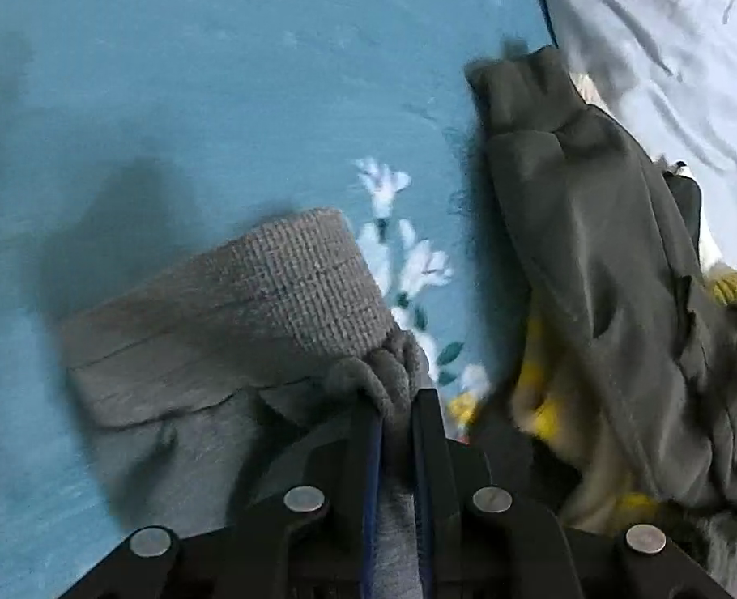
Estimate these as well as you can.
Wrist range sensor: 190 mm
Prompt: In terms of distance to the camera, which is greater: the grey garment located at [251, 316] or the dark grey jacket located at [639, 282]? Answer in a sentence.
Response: Between the grey garment located at [251, 316] and the dark grey jacket located at [639, 282], the one lying at greater depth is the dark grey jacket.

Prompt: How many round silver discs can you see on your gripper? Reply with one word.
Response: Four

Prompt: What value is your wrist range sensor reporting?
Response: The wrist range sensor is reporting 190 mm.

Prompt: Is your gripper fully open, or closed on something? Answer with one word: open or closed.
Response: Closed

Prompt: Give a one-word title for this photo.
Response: Laundry

